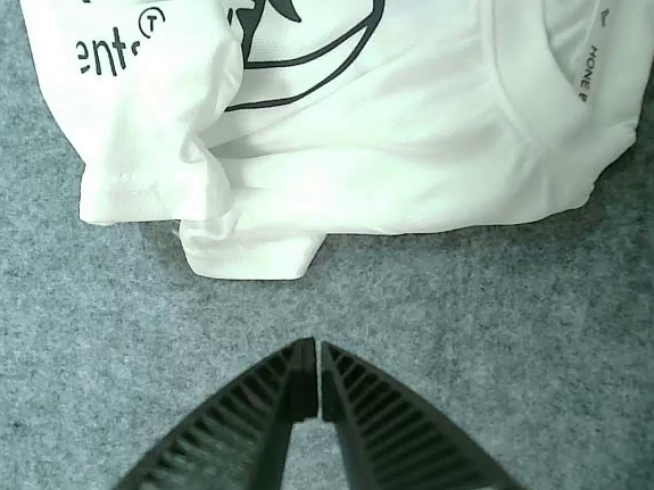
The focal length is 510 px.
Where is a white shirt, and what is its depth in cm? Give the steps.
Position in the image: (359, 118)
Edges: (65, 135), (636, 135)
Size in the image = 636 − 65 = 571 px
Physical size ≈ 23.3 cm
Depth = focal length × physical size / size in the image = 510 × 23.3 / 571 = 20.8 cm
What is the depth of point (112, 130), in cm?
18.7
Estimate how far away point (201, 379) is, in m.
0.243
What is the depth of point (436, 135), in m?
0.186
